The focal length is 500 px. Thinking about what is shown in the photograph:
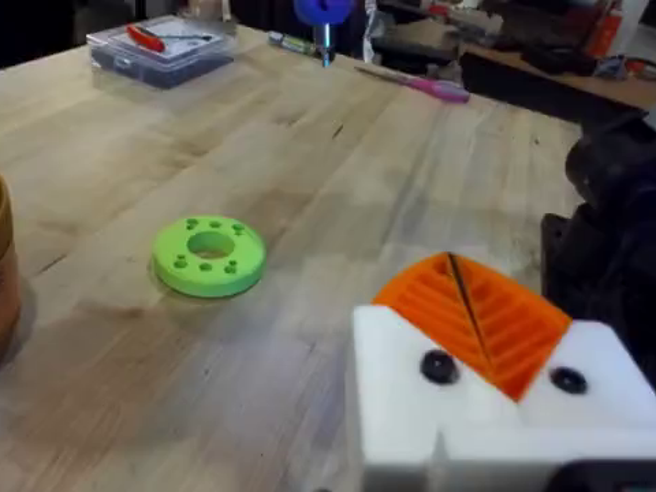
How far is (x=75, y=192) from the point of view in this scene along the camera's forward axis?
0.464 m

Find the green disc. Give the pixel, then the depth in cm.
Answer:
[209,256], 41.9 cm

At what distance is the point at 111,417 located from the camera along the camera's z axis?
293 mm

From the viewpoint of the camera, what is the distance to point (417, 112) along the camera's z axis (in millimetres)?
787

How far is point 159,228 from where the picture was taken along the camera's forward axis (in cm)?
44.3

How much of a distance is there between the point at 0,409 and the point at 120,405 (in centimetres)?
6.5

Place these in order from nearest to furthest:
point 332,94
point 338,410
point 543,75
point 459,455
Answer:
point 459,455 → point 338,410 → point 332,94 → point 543,75

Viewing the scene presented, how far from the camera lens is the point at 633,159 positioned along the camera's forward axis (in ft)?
1.274

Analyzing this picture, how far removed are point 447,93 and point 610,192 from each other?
51.0 cm

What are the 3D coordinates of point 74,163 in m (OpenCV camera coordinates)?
(-0.255, -0.083, 0.501)

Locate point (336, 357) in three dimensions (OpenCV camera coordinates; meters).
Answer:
(0.006, 0.081, 0.361)

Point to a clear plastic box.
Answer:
(161,49)

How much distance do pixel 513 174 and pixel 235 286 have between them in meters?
0.445

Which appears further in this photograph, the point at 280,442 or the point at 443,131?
the point at 443,131

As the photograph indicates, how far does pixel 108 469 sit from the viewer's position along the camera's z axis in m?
0.269

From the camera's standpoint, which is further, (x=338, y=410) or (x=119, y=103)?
(x=119, y=103)

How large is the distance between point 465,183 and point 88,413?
1.596ft

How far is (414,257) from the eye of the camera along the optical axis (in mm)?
476

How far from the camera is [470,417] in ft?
0.326
